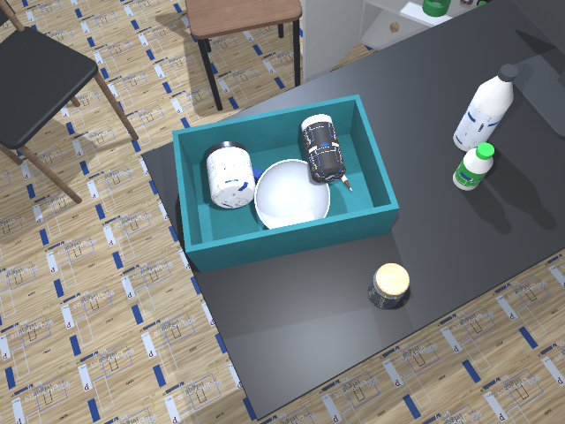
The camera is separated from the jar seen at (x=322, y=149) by 792 mm.
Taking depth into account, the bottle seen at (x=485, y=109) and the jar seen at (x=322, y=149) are 321 mm apart.
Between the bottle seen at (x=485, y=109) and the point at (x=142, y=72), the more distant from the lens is the point at (x=142, y=72).
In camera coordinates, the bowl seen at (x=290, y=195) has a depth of 878 mm.
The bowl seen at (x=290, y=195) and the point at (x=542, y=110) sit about 600 mm from each other.
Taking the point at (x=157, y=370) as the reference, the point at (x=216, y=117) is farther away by 464 mm.
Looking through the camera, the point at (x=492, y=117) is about 827 mm away.
